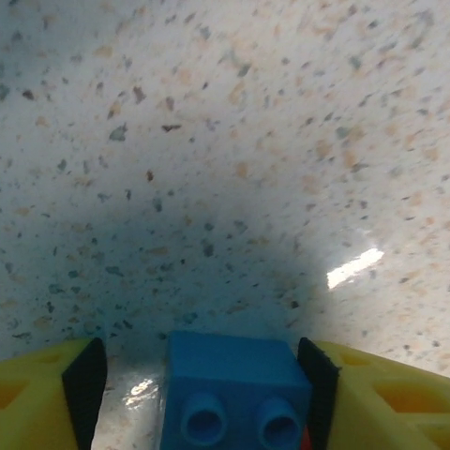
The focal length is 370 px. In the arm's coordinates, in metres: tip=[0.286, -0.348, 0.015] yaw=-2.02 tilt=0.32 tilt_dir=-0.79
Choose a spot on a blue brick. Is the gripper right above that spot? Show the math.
Blue brick: at (233, 384)
Where the gripper would land: (200, 358)
Offset right in the picture ≈ 0.005 m
Offset up in the picture ≈ 0.003 m
Picture right, in the arm's axes = (cos(yaw), sin(yaw)) = (cos(-2.02), sin(-2.02)) = (-0.434, -0.901)
Picture up, in the arm's axes = (-sin(yaw), cos(yaw)) = (0.901, -0.434)
Move = offset right × picture right + offset up × picture up = 0.005 × (-0.434, -0.901) + 0.003 × (0.901, -0.434) = (0.001, -0.006) m
Goal = tip + move = (0.286, -0.348) + (0.001, -0.006) = (0.287, -0.354) m
Distance to move = √(0.001² + (-0.006)²) = 0.006 m
Lined up (within 0.02 m)? 0.006 < 0.02, so yes
